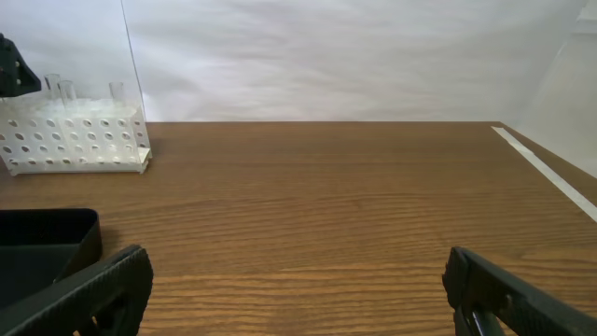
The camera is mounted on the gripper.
Figure out the distance from the fingertips to the rack at (76, 141). Answer in a sentence. Answer: It's 0.43 m.
